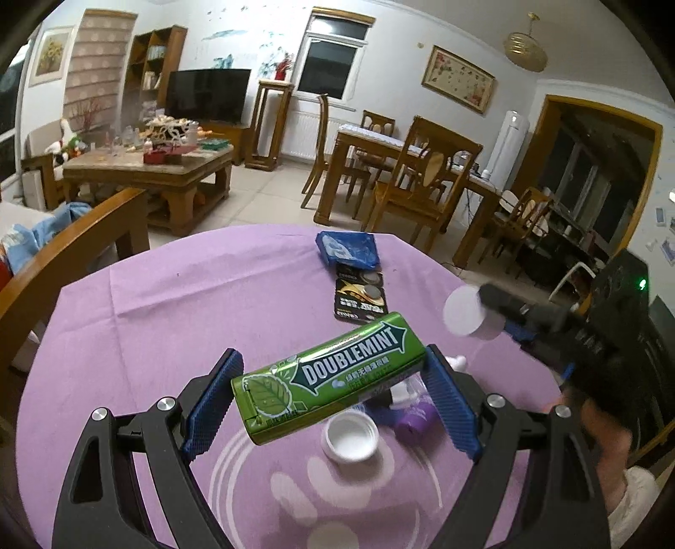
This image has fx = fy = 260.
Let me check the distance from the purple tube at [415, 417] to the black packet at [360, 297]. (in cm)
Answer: 14.7 centimeters
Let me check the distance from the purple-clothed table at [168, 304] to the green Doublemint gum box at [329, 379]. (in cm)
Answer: 19.0 centimeters
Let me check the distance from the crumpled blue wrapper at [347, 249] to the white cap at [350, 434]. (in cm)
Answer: 21.7 centimeters
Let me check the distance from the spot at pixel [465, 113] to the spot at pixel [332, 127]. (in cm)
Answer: 191.4 centimeters
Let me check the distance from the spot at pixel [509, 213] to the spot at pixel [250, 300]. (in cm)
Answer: 344.0 centimeters
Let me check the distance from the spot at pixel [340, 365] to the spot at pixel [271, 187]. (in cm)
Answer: 268.9 centimeters
